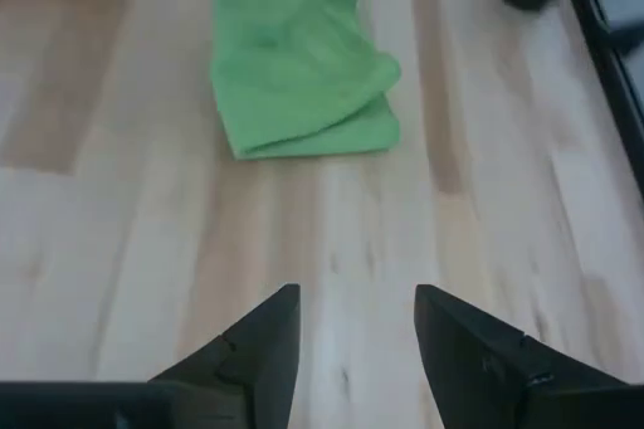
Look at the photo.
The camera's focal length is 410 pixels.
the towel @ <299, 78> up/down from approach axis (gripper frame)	5.4 centimeters up
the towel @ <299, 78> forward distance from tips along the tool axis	24.6 centimeters
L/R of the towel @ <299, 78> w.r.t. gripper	Left
